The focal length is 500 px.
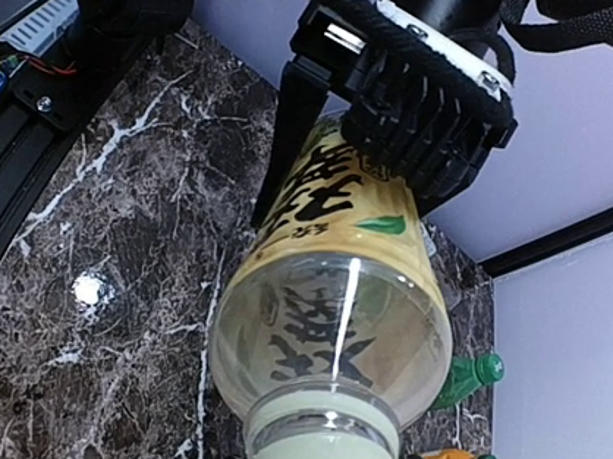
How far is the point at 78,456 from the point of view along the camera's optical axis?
1.071 ft

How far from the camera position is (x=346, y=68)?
187 mm

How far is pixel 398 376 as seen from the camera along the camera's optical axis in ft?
0.338

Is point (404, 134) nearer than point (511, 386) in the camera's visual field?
Yes

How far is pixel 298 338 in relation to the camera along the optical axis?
0.339 feet

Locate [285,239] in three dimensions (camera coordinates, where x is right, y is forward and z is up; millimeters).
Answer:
(-5, 117, -2)

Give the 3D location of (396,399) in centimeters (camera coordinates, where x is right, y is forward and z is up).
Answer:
(1.9, 10.3, -3.7)

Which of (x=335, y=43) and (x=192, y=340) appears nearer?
(x=335, y=43)

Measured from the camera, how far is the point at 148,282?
0.428m

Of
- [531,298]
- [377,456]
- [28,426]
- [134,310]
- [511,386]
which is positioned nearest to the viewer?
[377,456]

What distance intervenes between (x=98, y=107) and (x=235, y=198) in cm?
17.3

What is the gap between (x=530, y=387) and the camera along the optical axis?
738 millimetres

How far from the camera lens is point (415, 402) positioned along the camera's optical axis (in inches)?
4.25

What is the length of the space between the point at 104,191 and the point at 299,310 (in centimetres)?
37.2

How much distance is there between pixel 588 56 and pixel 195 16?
536 mm

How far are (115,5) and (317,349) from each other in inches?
14.24

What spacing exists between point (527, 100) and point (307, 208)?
0.624 m

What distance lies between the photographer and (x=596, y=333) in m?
0.696

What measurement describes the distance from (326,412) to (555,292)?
0.836 m

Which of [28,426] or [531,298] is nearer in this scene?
[28,426]

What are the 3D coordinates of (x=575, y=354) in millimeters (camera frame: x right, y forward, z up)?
(428, 706, -201)

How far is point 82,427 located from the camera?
0.339 metres

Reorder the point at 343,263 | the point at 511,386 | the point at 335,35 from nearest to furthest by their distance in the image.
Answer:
the point at 343,263 → the point at 335,35 → the point at 511,386
